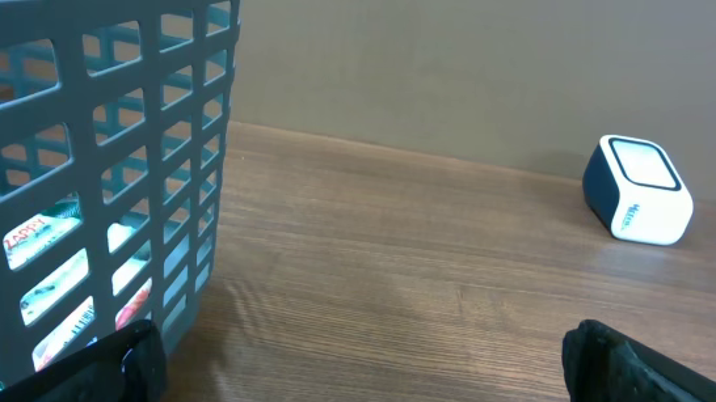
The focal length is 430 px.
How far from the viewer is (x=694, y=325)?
1.239 ft

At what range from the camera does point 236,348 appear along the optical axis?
299 millimetres

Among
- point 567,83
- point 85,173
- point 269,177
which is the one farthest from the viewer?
point 567,83

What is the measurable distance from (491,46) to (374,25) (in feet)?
0.505

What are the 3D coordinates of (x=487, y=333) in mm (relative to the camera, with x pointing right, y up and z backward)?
(104, -106, -339)

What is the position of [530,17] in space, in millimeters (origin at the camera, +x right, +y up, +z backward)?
(216, 231, -520)

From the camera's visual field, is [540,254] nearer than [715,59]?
Yes

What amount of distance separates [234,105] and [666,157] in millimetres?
581

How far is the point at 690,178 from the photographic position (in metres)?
0.605

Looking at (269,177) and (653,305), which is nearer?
(653,305)

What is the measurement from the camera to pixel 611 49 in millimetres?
527

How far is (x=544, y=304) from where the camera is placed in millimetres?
377

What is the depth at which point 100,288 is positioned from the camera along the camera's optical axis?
169 millimetres

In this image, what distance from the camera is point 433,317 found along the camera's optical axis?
34.7 centimetres

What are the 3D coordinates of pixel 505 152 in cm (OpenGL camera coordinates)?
(21.6, 7.1, -61.5)

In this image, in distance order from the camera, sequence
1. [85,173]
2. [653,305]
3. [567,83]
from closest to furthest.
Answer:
[85,173] → [653,305] → [567,83]

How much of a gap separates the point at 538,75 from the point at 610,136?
0.122 m

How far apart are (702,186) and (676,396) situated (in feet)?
2.348

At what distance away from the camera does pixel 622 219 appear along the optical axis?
475mm

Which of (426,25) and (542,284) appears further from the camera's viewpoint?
(426,25)

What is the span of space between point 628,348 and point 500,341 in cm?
27.7

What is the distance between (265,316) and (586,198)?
1.455 ft

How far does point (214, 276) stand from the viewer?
1.165 feet
